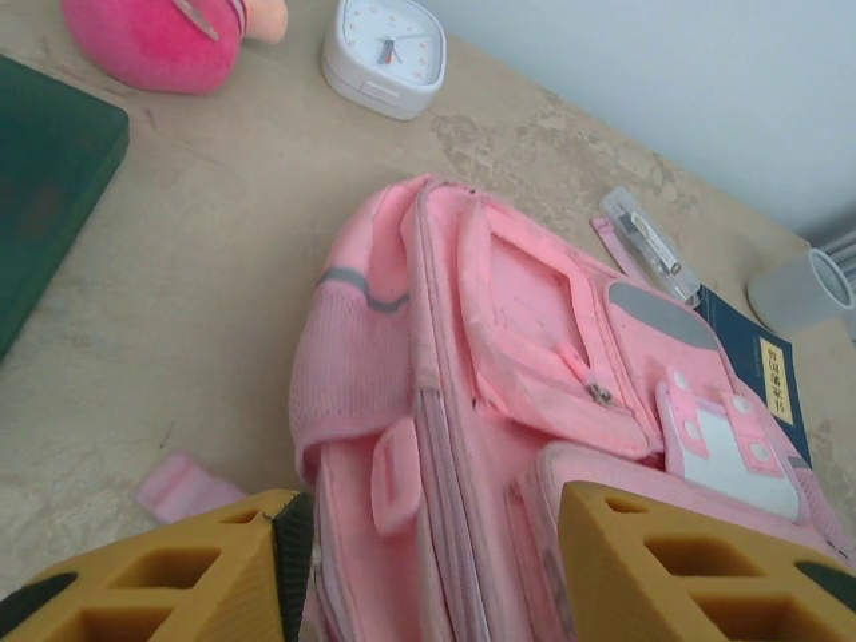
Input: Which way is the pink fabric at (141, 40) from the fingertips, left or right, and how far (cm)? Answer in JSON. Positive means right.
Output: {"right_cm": -15.1}
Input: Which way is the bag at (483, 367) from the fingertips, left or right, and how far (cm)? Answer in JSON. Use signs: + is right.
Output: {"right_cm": 2.6}
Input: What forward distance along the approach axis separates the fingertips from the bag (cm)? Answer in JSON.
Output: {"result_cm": 13.5}
